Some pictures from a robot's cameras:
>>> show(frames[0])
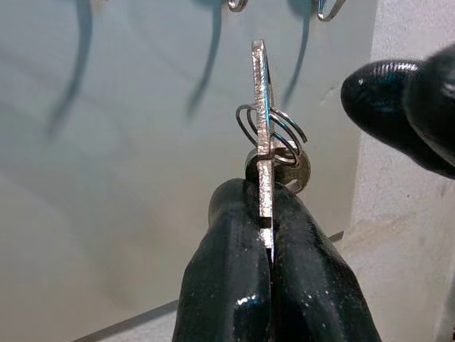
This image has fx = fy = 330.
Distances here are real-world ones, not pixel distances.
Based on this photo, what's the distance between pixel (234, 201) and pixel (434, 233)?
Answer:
15.9 inches
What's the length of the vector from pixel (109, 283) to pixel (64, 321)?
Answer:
1.1 inches
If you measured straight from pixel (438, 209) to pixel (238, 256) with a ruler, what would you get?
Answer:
15.7 inches
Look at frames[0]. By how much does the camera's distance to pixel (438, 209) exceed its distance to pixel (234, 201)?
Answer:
11.4 inches
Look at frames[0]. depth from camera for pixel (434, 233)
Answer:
15.2 inches
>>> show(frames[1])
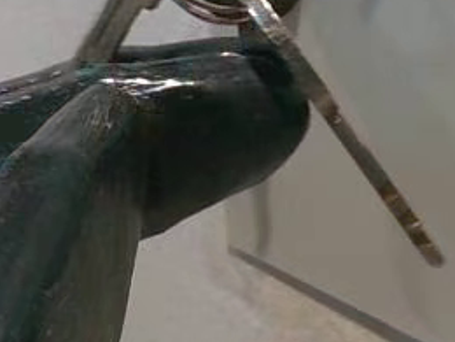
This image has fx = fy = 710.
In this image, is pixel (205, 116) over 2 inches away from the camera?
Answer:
yes
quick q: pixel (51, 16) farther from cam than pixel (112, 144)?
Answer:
yes
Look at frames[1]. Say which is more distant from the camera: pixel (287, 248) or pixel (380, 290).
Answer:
pixel (287, 248)
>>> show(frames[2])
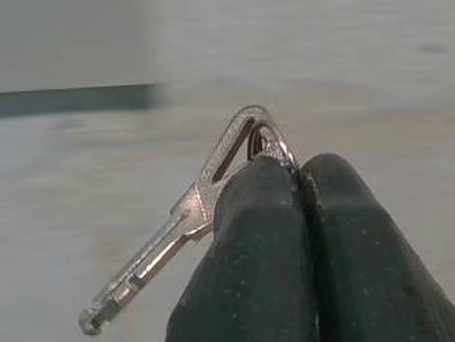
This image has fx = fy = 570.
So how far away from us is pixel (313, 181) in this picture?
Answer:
3.4 inches
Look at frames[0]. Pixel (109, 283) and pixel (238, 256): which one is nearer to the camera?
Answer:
pixel (238, 256)
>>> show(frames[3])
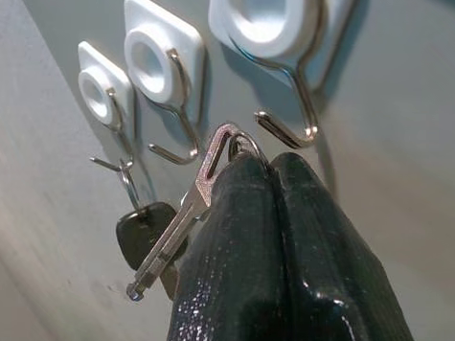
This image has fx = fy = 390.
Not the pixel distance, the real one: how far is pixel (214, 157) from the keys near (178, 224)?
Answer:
1.1 inches
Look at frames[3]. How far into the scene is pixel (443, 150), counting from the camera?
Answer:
3.3 inches
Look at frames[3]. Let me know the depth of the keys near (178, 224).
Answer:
5.3 inches
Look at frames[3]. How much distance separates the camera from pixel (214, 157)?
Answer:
4.8 inches
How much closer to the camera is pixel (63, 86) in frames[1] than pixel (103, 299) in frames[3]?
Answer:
15.8 inches
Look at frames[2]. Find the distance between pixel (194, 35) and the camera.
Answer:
8.9 inches
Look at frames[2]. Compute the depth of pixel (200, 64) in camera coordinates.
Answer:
9.1 inches
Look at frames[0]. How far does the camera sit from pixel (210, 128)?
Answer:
6.8 inches
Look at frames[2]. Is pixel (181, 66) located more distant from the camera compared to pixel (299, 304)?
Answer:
yes
